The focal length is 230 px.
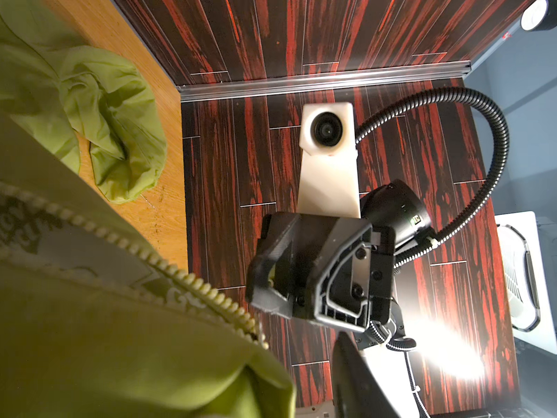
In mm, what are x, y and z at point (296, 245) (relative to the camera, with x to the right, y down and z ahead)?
(13, 23, 157)

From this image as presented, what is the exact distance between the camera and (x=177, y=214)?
0.633 meters

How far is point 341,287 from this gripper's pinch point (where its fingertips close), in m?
0.059

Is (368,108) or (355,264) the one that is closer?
(355,264)

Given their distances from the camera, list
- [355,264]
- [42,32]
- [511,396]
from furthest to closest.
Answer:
[511,396] > [42,32] > [355,264]

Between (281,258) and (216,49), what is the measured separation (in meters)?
0.650

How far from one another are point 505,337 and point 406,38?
0.861 meters

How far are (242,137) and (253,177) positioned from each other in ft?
0.422

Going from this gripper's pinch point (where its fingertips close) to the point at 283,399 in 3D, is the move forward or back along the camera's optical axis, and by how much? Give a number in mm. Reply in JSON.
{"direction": "back", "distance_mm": 26}

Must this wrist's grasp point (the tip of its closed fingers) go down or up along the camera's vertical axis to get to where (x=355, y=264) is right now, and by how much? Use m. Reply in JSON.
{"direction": "up", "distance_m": 0.019}

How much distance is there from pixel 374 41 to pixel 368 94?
6.17 inches

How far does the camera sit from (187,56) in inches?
25.23

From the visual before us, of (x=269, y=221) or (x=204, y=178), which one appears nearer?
(x=269, y=221)

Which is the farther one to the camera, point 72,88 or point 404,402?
point 404,402

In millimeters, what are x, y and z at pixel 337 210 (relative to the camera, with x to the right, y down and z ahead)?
(45, 1, 174)

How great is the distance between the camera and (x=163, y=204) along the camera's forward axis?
1.869 ft

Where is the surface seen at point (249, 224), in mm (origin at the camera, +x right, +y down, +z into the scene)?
(-87, 46, 725)

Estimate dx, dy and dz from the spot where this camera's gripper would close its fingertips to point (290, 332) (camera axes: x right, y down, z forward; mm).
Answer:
(32, 289, 591)

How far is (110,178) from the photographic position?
0.386m

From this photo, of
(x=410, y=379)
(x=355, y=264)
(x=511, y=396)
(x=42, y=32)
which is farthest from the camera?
(x=511, y=396)

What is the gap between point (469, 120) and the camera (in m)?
0.732

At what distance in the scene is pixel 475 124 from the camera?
729mm

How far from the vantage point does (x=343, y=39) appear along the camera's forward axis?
0.617m

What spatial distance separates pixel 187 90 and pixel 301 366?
0.850 meters

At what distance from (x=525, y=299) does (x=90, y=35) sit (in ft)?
9.152

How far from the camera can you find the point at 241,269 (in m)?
0.711

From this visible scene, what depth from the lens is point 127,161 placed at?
400mm
